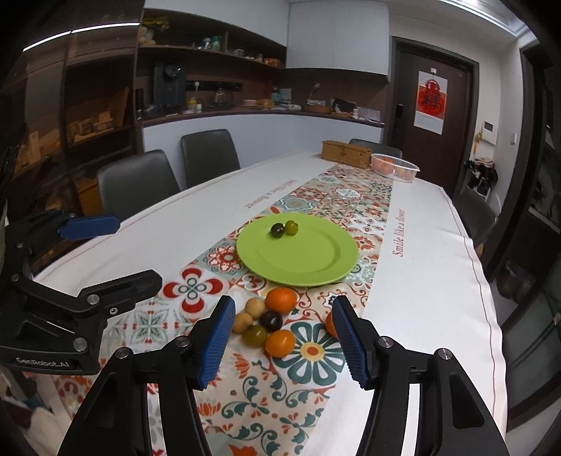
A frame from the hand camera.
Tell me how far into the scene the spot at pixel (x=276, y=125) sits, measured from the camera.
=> 68.9 inches from the camera.
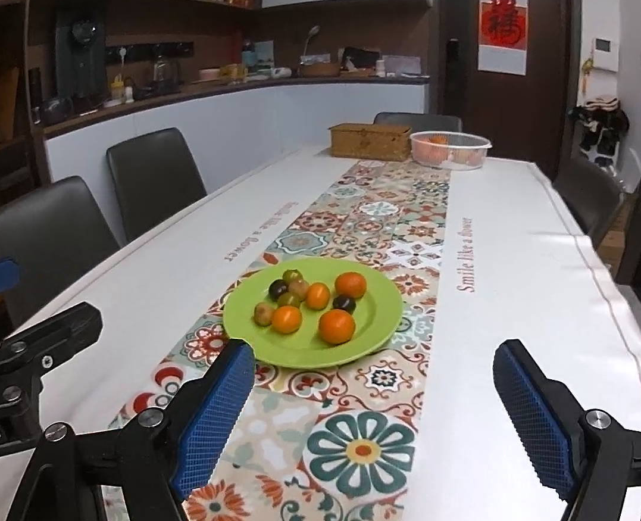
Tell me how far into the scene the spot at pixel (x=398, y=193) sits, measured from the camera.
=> 33.5 inches from the camera.
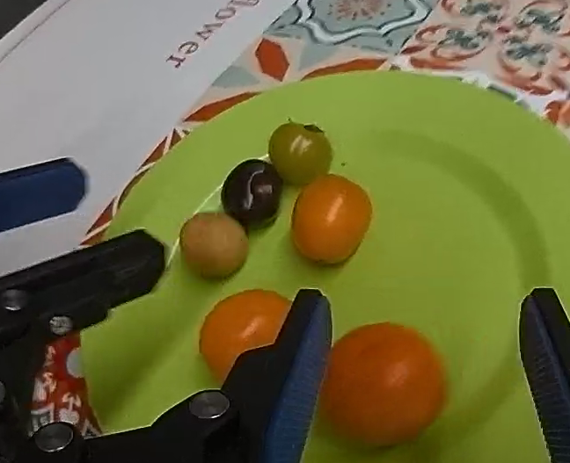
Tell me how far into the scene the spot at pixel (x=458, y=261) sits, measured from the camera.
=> 8.1 inches from the camera.
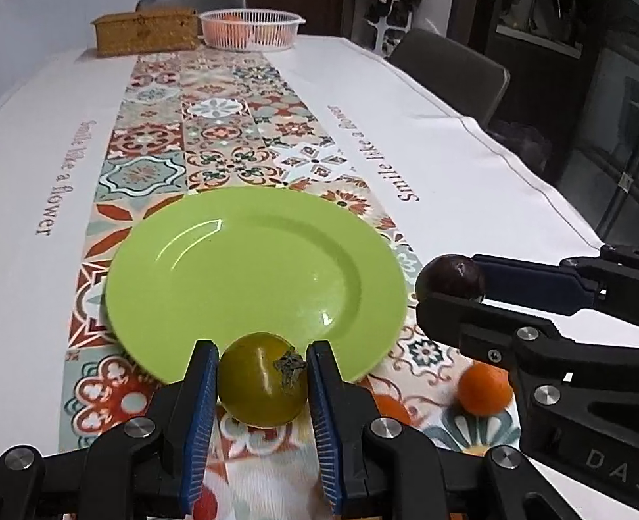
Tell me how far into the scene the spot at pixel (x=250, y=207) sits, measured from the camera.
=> 14.1 inches from the camera.
